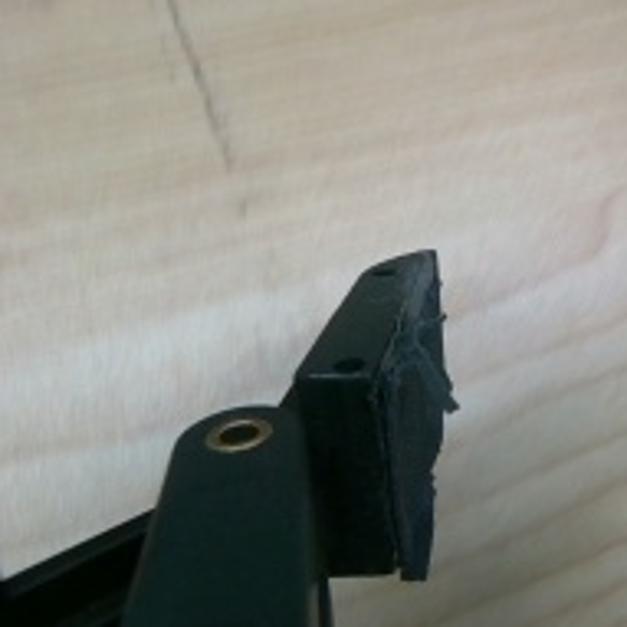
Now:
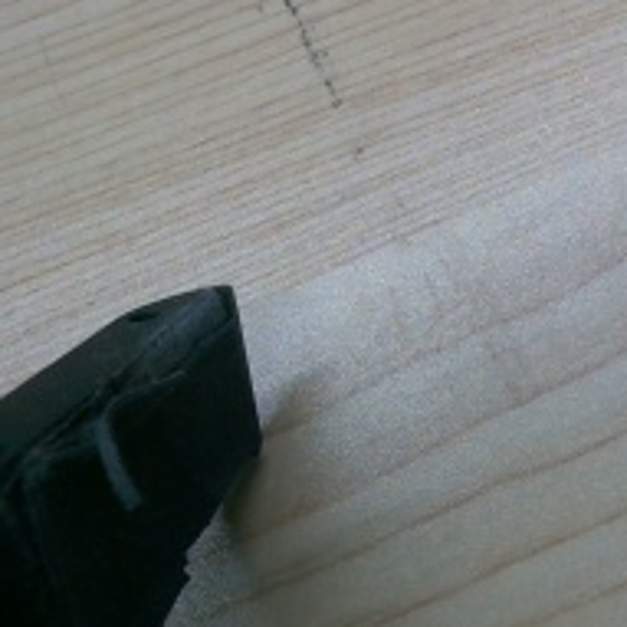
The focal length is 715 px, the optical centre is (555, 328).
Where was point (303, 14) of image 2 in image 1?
[209, 80]
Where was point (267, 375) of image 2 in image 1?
[141, 387]
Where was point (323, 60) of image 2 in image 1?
[222, 123]
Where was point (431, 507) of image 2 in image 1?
hidden
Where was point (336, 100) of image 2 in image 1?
[229, 159]
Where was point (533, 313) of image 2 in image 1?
hidden
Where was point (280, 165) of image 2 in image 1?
[172, 212]
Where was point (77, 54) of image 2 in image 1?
out of view
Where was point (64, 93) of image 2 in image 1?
out of view
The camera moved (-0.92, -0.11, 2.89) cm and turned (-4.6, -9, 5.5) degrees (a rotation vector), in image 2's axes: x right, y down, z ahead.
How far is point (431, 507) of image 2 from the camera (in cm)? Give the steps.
Match in image 1: hidden, so can't triangulate
Estimated depth ≈ 9.7 cm
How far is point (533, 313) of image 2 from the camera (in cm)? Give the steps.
Match in image 1: hidden, so can't triangulate
Estimated depth ≈ 10.8 cm
